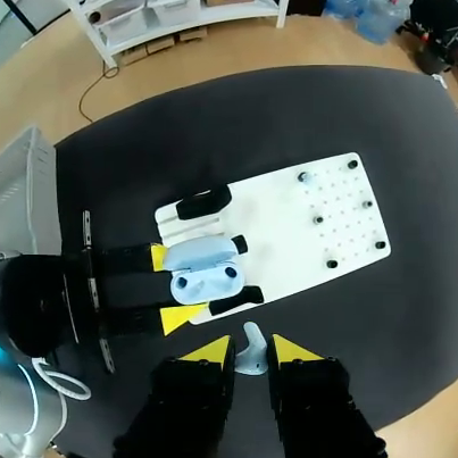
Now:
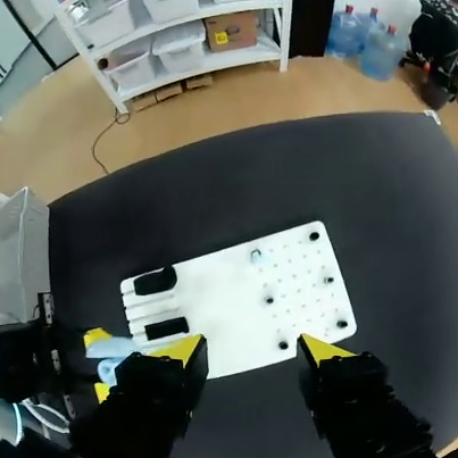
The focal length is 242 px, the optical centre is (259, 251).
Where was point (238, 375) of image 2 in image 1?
[288, 298]
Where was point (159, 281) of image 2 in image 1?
[209, 201]
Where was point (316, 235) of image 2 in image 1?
[354, 163]
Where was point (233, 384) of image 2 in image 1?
[283, 308]
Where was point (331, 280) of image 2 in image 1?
[369, 203]
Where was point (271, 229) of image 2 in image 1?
[312, 156]
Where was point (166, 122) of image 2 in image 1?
[158, 73]
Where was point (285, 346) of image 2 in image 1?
[334, 264]
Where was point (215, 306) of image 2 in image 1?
[265, 227]
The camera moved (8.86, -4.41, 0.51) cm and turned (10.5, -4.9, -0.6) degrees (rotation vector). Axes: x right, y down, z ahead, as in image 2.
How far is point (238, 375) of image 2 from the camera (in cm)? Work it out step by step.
Same point in image 1: (288, 298)
Lens distortion: too large to triangulate
Depth ≈ 28.4 cm
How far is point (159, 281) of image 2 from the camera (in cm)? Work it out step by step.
Same point in image 1: (209, 201)
Lens distortion: too large to triangulate
Depth ≈ 27.6 cm
